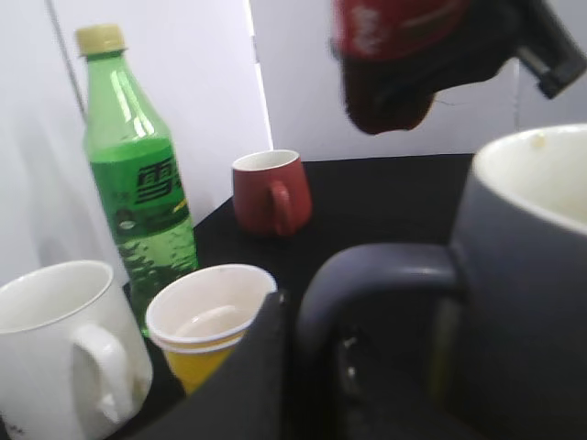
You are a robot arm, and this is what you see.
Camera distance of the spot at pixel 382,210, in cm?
About 53.8 centimeters
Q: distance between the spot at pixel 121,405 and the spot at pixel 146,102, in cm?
About 20.1 centimeters
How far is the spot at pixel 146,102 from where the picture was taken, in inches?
About 12.9 inches
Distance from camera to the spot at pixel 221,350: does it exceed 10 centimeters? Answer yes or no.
Yes
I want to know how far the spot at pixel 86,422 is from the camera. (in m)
About 0.275 meters
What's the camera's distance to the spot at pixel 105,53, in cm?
About 30.3 centimeters
